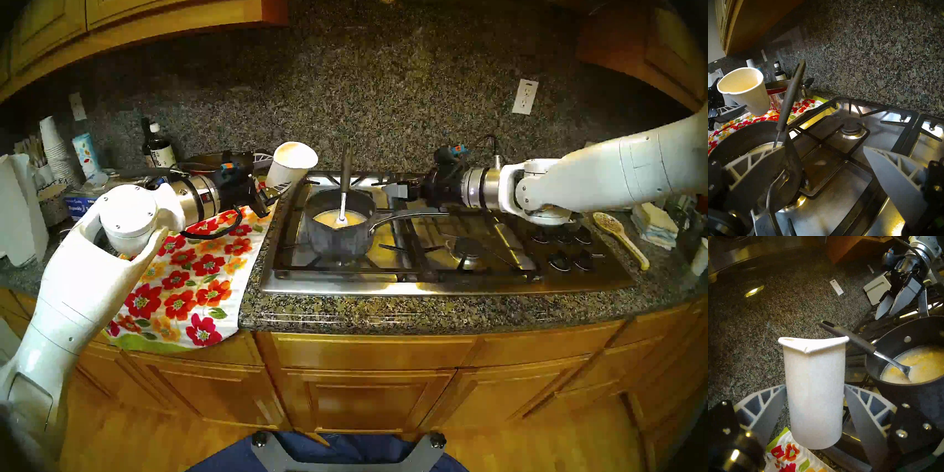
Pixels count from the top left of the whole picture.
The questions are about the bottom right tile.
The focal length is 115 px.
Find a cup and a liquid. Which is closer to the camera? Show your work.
Cup: pixel (814, 392), depth: about 8.9 cm
Liquid: pixel (929, 365), depth: about 15.5 cm
Comparison: 8.9 < 15.5
Answer: cup
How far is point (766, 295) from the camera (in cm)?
48.1
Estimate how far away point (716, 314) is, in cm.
36.8
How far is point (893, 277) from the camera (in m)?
0.236
